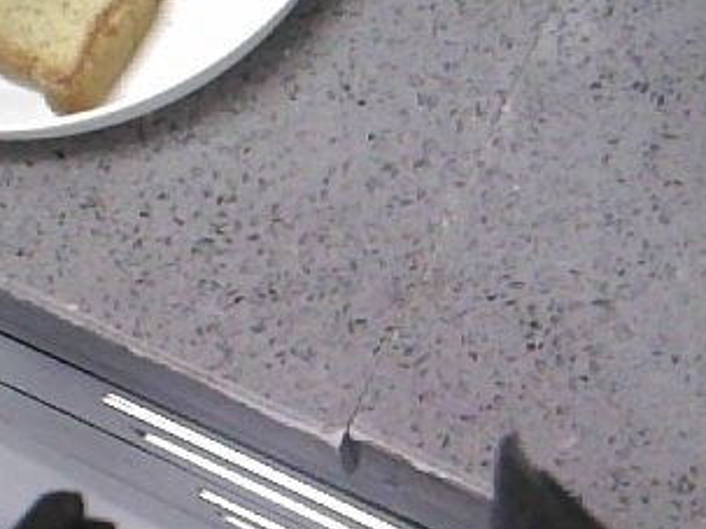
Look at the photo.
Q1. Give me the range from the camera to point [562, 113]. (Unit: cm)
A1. 29.7

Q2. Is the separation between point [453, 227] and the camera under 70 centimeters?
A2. Yes

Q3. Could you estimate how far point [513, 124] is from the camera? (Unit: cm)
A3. 29.7

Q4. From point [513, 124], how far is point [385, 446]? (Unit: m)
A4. 0.090

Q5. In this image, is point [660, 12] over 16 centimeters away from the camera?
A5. Yes

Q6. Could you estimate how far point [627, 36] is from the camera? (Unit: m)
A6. 0.305

